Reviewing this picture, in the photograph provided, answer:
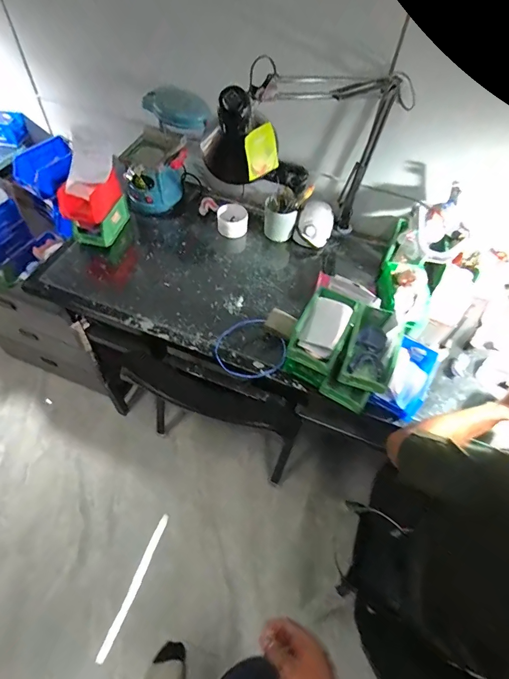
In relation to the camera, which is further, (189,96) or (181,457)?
(181,457)

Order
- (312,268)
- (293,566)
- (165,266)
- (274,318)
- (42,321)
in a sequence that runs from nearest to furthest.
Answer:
1. (274,318)
2. (165,266)
3. (312,268)
4. (293,566)
5. (42,321)

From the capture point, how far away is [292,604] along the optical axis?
1223 millimetres

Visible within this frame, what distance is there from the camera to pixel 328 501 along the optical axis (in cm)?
134.3

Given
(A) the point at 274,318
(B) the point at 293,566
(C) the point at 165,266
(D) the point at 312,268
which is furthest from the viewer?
(B) the point at 293,566

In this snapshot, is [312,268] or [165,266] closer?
[165,266]

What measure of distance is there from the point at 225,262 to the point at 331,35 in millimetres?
734

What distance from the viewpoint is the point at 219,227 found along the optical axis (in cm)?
114.4

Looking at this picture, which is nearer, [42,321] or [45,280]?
[45,280]

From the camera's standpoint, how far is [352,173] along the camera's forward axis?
1.037 m

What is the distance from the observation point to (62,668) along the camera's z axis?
44.20 inches

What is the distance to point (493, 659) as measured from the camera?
0.715 metres

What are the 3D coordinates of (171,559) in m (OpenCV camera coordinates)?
(-0.300, 0.792, 1.352)

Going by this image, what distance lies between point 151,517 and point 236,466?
36.2cm

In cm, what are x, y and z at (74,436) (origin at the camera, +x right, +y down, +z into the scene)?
(-69.6, 37.6, 145.7)

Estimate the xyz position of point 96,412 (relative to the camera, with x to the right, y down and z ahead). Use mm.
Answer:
(-625, 289, 1492)

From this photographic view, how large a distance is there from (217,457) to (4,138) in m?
1.380

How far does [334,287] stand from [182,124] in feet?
2.091

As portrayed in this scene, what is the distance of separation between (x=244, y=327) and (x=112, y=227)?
491 mm

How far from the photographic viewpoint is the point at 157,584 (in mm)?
1310

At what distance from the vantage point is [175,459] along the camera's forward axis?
1.483 metres

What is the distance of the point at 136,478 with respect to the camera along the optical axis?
4.697 ft

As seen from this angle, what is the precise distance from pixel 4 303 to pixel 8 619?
99.2cm
